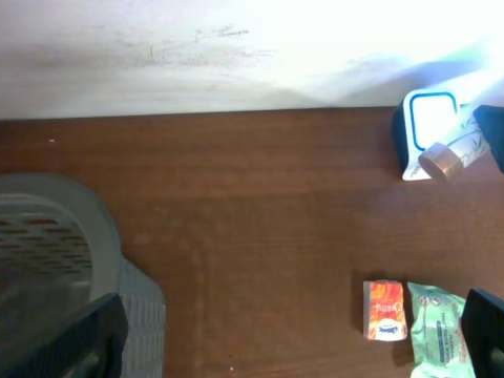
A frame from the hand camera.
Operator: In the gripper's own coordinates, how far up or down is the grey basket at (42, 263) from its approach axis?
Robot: 18.2 centimetres down
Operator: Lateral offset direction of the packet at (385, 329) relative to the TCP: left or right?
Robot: right
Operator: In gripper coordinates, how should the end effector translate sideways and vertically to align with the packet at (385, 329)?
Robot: 11.9 centimetres right, 29.6 centimetres down
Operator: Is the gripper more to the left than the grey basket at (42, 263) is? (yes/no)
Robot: no
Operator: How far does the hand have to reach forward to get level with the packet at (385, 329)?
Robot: 25.6 centimetres
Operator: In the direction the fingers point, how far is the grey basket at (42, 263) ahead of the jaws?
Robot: 24.9 centimetres
